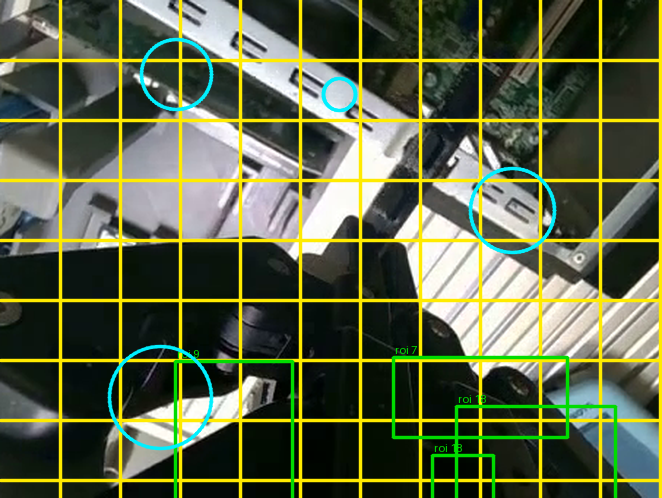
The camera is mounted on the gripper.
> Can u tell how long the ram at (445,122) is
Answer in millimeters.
Approximately 54 millimeters
